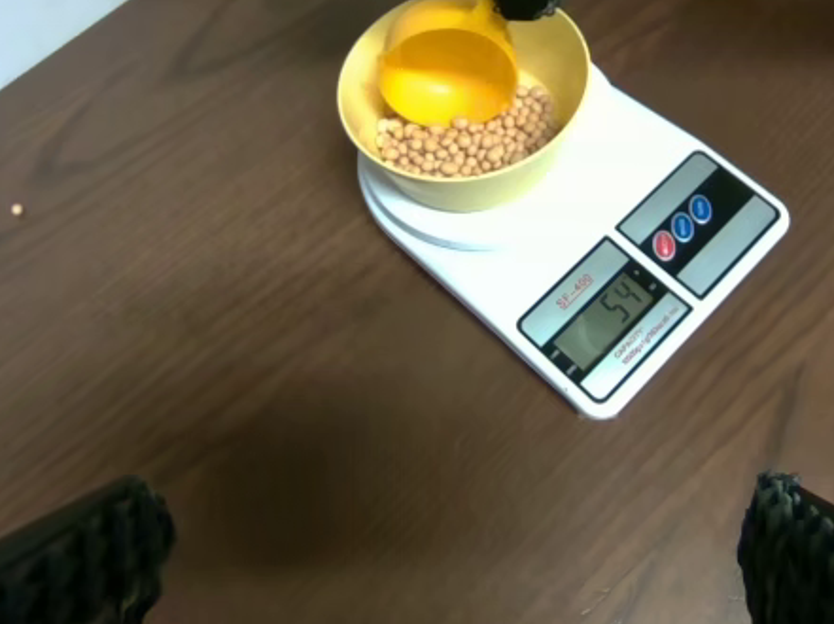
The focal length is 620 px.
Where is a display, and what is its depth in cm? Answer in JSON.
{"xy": [621, 303], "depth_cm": 29.7}
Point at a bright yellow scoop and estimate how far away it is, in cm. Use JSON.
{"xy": [449, 67], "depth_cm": 29.1}
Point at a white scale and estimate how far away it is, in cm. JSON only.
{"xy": [592, 269], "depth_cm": 30.3}
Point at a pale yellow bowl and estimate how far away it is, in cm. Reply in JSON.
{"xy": [551, 44], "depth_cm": 30.5}
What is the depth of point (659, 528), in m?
0.267
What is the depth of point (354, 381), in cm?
31.3
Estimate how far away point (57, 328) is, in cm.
34.9
